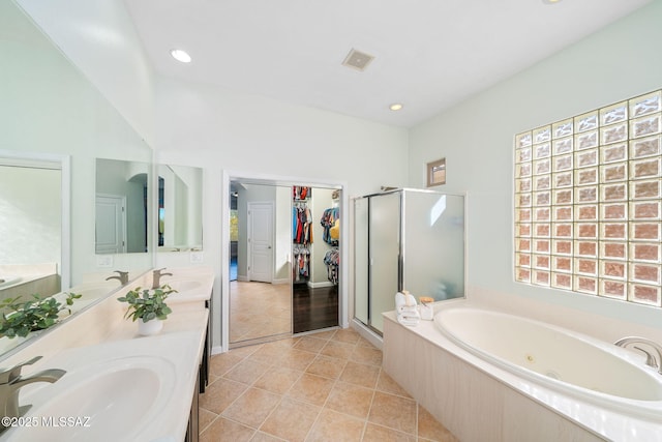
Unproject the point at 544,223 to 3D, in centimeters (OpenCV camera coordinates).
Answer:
(189, 2, 201)

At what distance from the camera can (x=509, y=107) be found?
219 cm

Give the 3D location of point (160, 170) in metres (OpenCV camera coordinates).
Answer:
(-1.64, -0.49, 2.18)

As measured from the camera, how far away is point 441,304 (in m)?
2.34

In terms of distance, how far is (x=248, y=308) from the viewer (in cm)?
289

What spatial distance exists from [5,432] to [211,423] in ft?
4.19

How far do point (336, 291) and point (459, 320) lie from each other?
1.64 m

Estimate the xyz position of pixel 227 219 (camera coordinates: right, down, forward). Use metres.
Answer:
(-1.10, -0.01, 2.39)

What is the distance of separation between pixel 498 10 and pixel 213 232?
9.56ft

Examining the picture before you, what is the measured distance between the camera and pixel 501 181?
226cm

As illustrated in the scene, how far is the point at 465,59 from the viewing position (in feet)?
6.43

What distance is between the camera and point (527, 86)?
80.8 inches

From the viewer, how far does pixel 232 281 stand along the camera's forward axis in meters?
3.24

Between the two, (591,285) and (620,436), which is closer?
(620,436)

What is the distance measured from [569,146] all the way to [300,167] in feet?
8.18

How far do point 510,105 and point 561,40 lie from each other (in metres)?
0.52

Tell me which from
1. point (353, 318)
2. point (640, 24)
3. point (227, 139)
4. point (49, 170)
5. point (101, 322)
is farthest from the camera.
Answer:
point (353, 318)

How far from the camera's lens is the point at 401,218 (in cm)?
243

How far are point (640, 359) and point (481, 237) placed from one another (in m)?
1.29

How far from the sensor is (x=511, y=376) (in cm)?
126

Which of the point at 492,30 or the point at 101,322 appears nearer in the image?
the point at 101,322

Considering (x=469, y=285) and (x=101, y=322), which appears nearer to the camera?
(x=101, y=322)

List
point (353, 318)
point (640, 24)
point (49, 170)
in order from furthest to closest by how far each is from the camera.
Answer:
point (353, 318)
point (640, 24)
point (49, 170)
